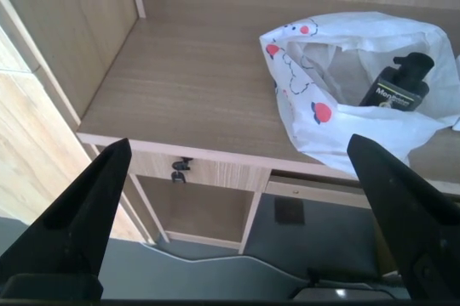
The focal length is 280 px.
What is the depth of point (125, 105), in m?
0.478
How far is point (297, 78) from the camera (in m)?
0.382
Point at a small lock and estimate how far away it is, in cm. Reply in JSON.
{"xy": [180, 167], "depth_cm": 47.3}
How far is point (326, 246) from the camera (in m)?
1.058
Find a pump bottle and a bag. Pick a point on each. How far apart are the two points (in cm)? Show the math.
Pump bottle: at (398, 83), depth ≈ 36.8 cm
Bag: at (348, 81), depth ≈ 51.1 cm
Gap in the image plane ≈ 4.4 cm
Depth gap = 51.1 - 36.8 = 14.3 cm
Distance = √(gap in the image plane² + depth gap²) = √(4.4² + 14.3²) = 15.0 cm
